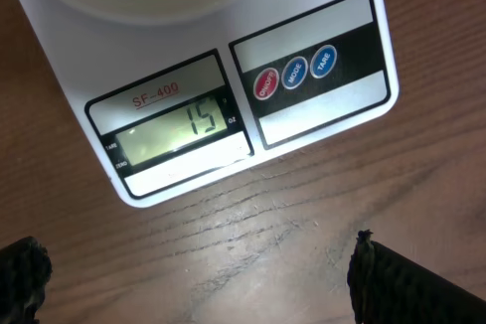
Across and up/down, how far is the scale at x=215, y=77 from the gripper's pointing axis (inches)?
0.3 to the right, 1.4 up
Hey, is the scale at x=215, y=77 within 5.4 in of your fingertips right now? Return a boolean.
true
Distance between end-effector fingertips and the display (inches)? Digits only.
3.0
